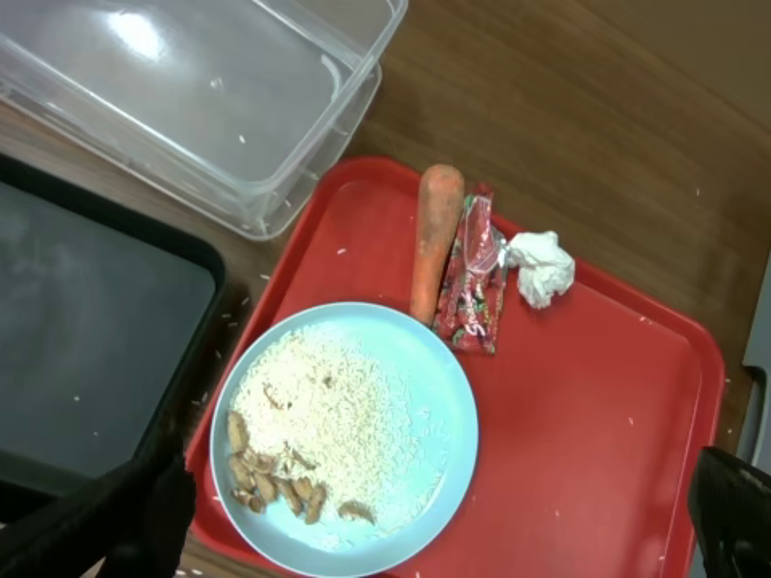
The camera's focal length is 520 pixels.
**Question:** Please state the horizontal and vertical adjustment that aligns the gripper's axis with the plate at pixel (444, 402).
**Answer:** Right: 0.1cm, down: 17.8cm

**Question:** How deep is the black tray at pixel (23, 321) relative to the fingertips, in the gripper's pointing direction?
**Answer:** Around 20.8cm

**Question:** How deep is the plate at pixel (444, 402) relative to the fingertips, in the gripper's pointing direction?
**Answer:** Around 24.7cm

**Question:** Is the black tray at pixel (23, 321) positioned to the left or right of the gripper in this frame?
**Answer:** Left

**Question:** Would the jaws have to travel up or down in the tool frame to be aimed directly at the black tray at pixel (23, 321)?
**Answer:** Down

